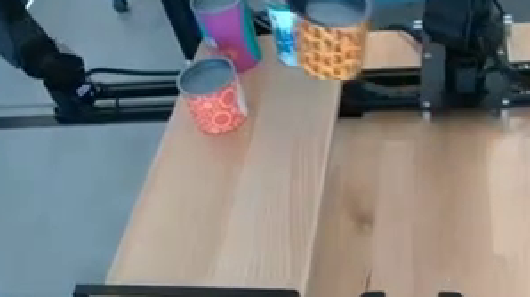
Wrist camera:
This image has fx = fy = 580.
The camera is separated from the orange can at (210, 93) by 59.8 centimetres.
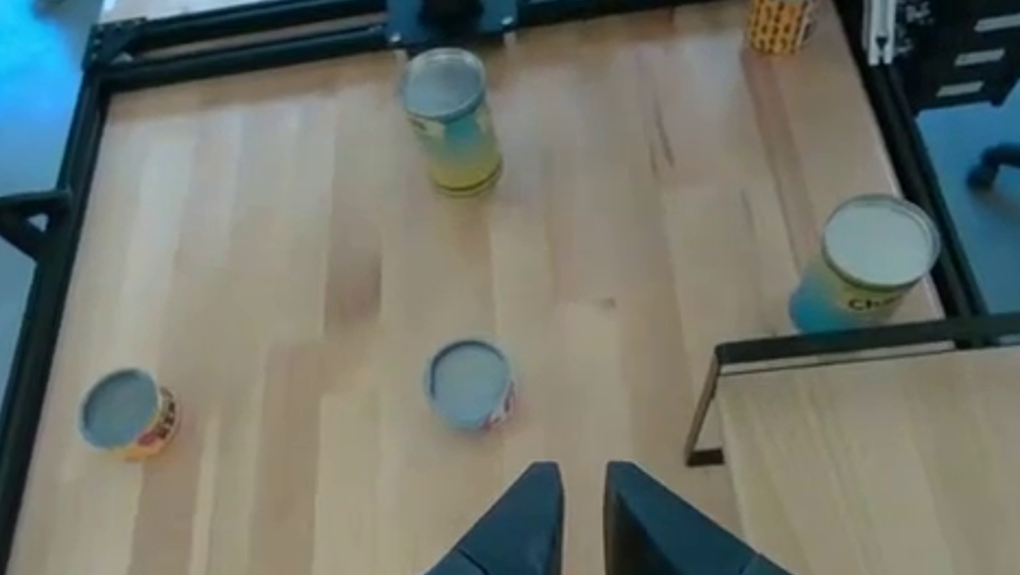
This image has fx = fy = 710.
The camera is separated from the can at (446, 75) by 53.9 centimetres.
